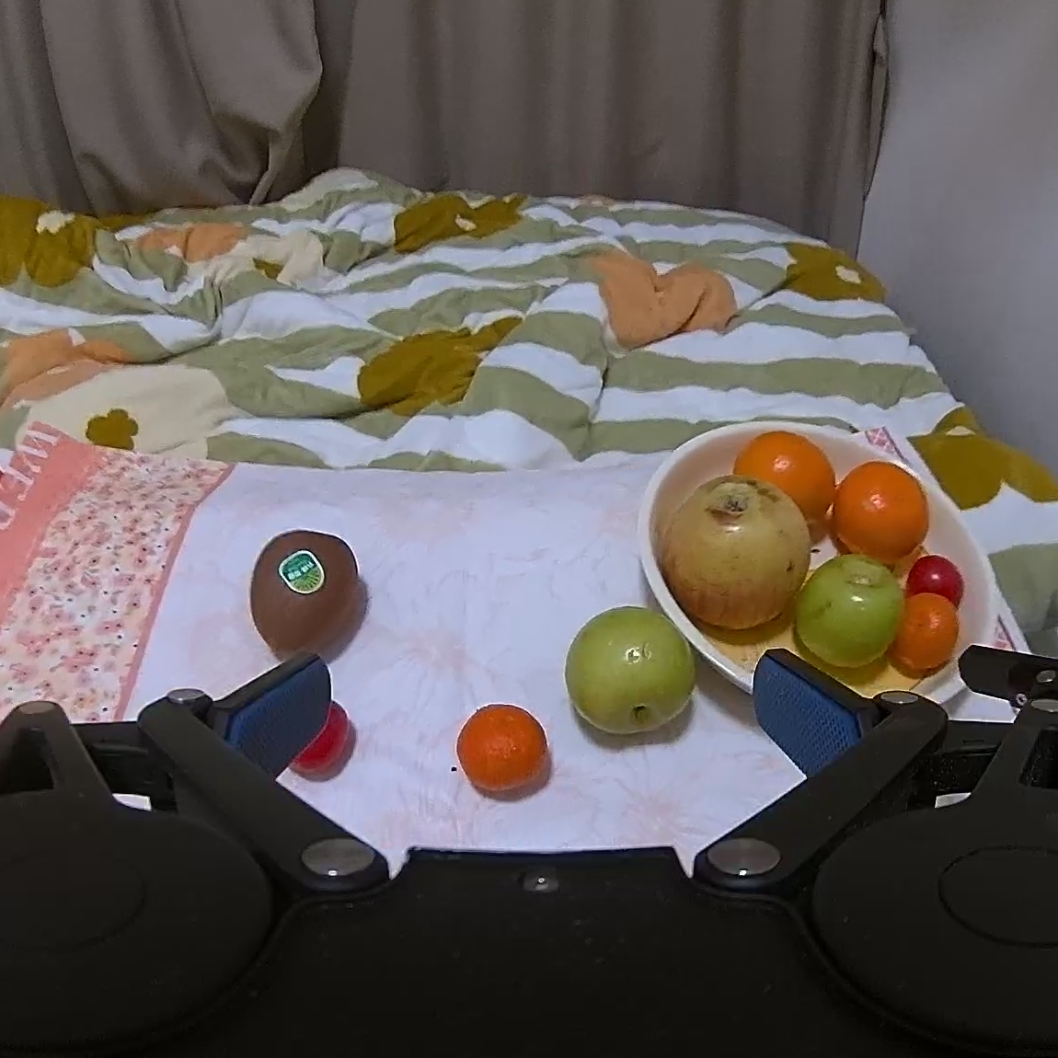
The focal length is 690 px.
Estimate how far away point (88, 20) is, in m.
0.85
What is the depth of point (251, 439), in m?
0.70
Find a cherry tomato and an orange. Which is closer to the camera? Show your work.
Cherry tomato: at (932, 574), depth ~ 32.1 cm
Orange: at (502, 744), depth ~ 25.7 cm
Compare the depths: 25.7 < 32.1
Closer: orange
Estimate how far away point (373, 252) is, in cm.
104.0
